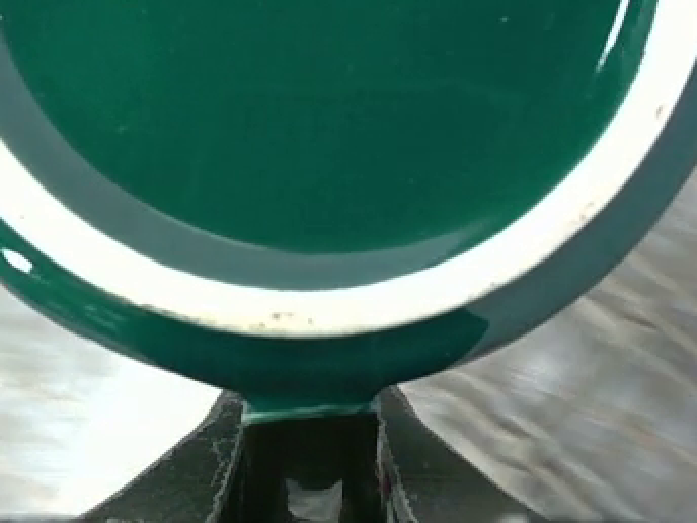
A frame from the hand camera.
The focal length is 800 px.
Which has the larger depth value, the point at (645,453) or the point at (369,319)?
It's the point at (645,453).
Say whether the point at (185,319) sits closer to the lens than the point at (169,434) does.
Yes
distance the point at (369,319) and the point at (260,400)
It comes to 20 mm.
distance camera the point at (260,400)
109 mm.
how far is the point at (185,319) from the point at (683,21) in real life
roughly 75 mm
